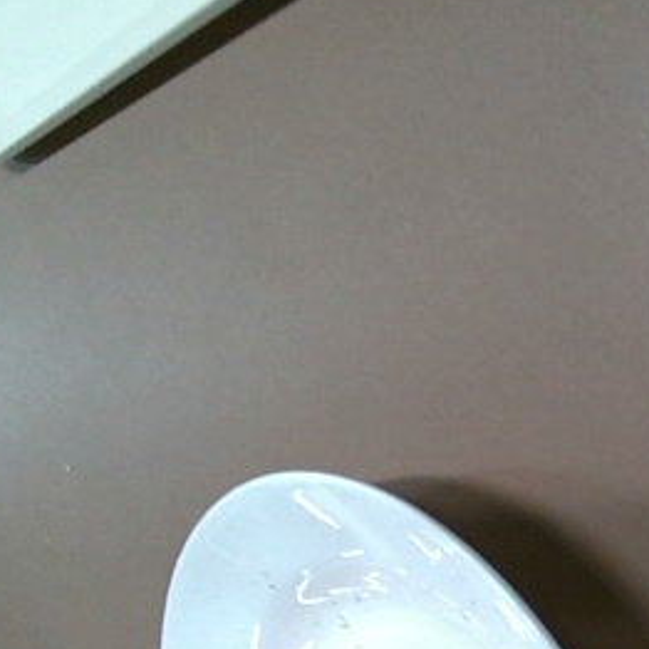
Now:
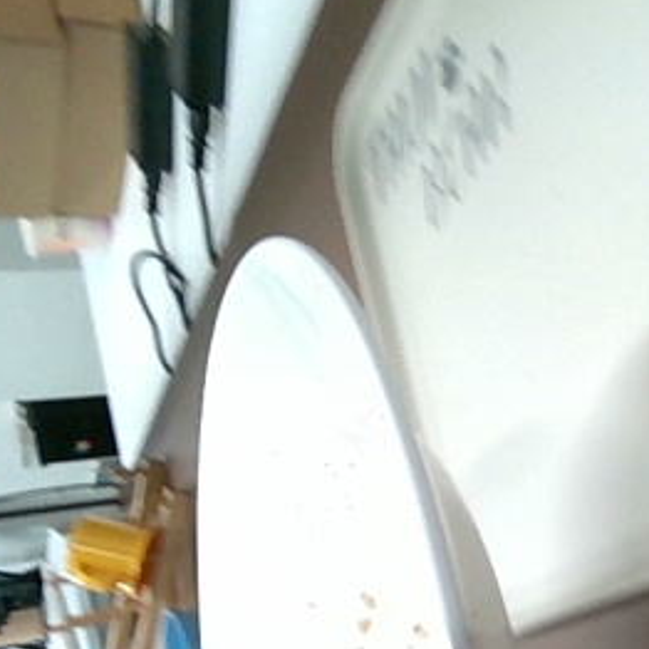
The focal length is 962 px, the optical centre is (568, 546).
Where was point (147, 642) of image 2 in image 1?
out of view
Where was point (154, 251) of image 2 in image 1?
out of view
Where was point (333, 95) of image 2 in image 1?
out of view
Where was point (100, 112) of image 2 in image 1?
out of view
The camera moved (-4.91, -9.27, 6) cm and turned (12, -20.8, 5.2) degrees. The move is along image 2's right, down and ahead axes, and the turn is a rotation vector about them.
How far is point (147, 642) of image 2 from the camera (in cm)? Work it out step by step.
In image 1: out of view, so can't triangulate
Estimated depth: about 98.8 cm
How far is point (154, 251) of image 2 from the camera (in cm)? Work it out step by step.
In image 1: out of view, so can't triangulate
Estimated depth: about 91.0 cm
